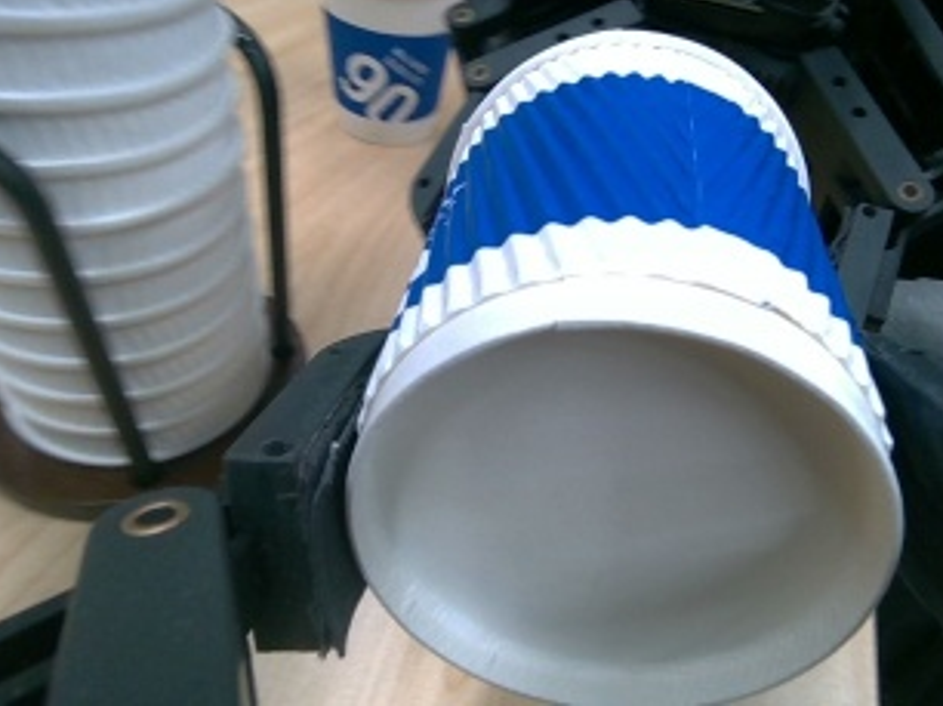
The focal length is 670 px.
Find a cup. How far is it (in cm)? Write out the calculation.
Position in the image: (624, 491)
Opposite edges: (351, 465), (845, 308)
Size in pixels = √((845 - 351)² + (465 - 308)²) = 518 px
Real size ≈ 5.4 cm
Depth = focal length × real size / size in pixels = 670 × 5.4 / 518 = 7.0 cm
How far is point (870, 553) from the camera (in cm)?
7.0
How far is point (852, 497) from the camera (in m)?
0.07
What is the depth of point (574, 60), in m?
0.10
